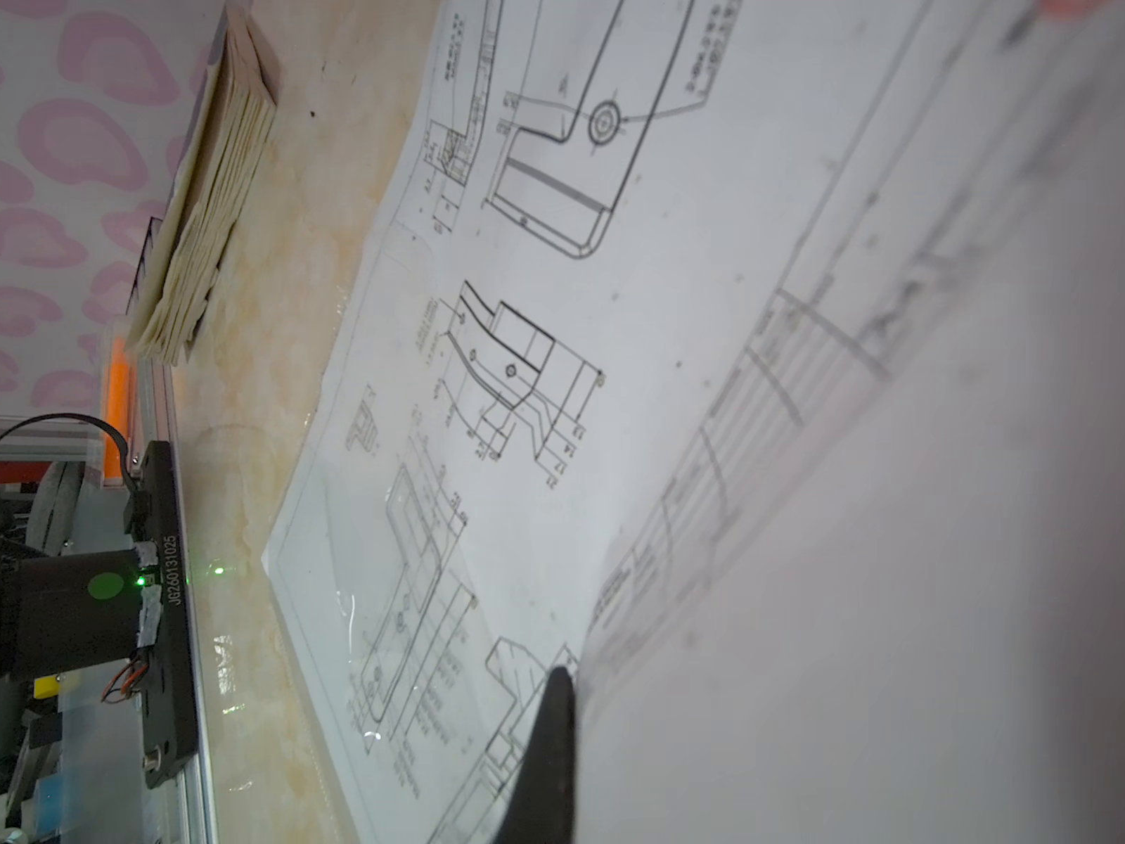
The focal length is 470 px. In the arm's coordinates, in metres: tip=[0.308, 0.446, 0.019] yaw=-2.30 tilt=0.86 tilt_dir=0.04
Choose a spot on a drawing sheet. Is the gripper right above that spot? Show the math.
Drawing sheet: pixel (559, 329)
Spot straight below the gripper: (589, 680)
Error right in the image ≈ -0.006 m
Error up in the image ≈ 0.073 m
Image right, in the arm's axes = (cos(yaw), sin(yaw)) = (cos(-2.30), sin(-2.30)) = (-0.666, -0.746)
Image up, in the arm's axes = (-sin(yaw), cos(yaw)) = (0.746, -0.666)
Move = error right * image right + error up * image up = -0.006 * (-0.666, -0.746) + 0.073 * (0.746, -0.666) = (0.058, -0.044) m
Target = tip + move = (0.308, 0.446) + (0.058, -0.044) = (0.366, 0.402) m
Distance to move = sqrt(0.058^2 + (-0.044)^2) = 0.073 m
Lined up (within 0.02 m)? 0.073 >= 0.02, so no
